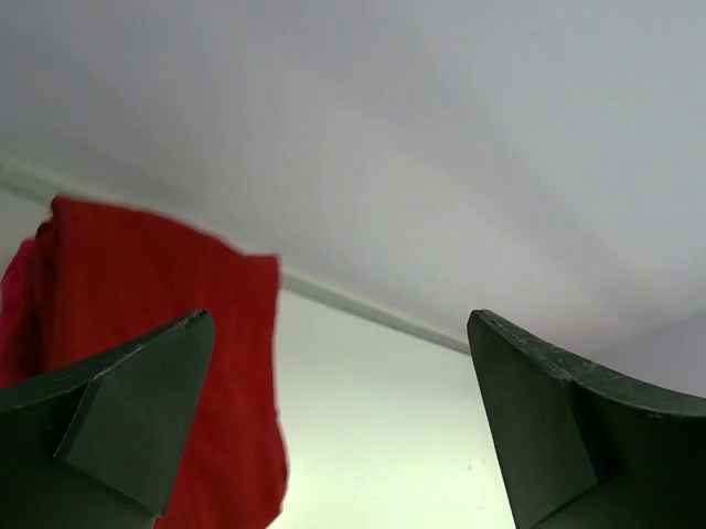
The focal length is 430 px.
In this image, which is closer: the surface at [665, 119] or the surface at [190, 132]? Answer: The surface at [190, 132]
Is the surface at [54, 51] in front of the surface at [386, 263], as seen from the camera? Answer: Yes
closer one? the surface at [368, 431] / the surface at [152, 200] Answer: The surface at [152, 200]
